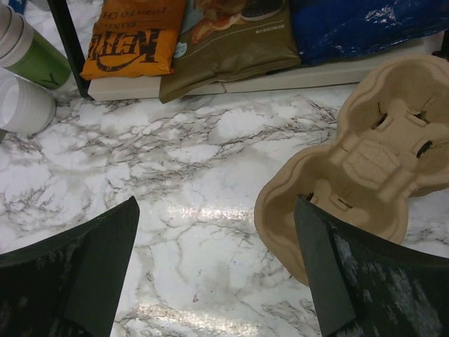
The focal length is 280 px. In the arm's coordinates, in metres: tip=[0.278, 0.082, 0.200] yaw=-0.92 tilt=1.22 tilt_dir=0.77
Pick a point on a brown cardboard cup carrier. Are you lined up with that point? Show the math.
Brown cardboard cup carrier: at (387, 157)
Going straight down, the gripper lands at: (255, 227)
Offset right in the picture ≈ 0.109 m
Offset up in the picture ≈ 0.048 m
Picture right, in the arm's axes = (cos(yaw), sin(yaw)) = (cos(-0.92), sin(-0.92)) = (0.606, -0.796)
Picture up, in the arm's axes = (-sin(yaw), cos(yaw)) = (0.796, 0.606)
Move = offset right * picture right + offset up * picture up = 0.109 * (0.606, -0.796) + 0.048 * (0.796, 0.606) = (0.104, -0.058) m
Target = tip + move = (0.278, 0.082) + (0.104, -0.058) = (0.382, 0.024) m
Distance to move = sqrt(0.104^2 + (-0.058)^2) = 0.119 m
Lined up (within 0.02 m)? 0.119 >= 0.02, so no
